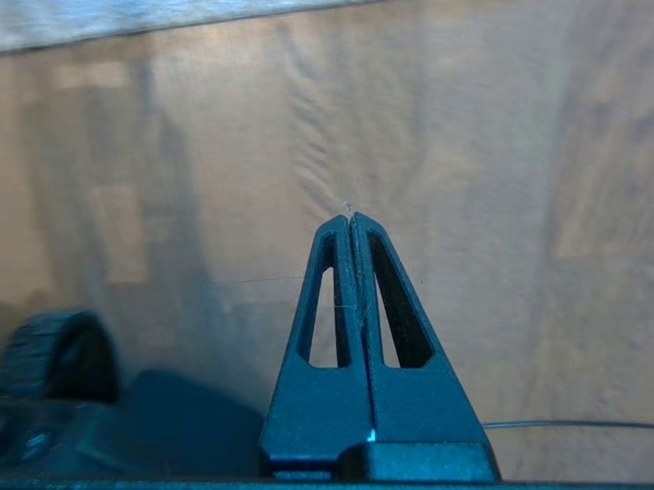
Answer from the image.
nearer the camera, point <11, 257> or point <582, 33> - point <582, 33>
point <53, 228> observed depth - 0.484 meters
point <582, 33> / point <612, 154> distance - 0.117 meters
point <612, 154> depth from viewpoint - 0.422 meters
est. distance point <11, 257> to point <352, 181> - 0.409 meters
point <246, 122> range from camera - 0.425 meters
point <90, 147> depth estimate - 0.442 meters
